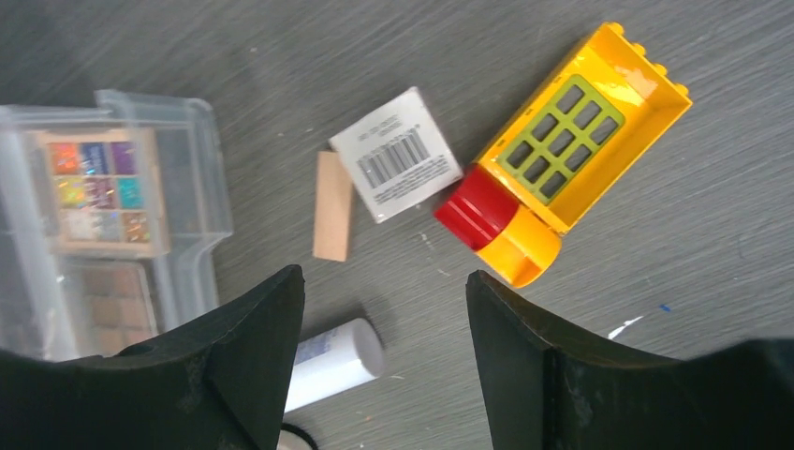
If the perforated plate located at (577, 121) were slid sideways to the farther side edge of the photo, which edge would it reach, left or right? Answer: Left
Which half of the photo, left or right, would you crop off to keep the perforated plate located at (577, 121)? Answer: Left
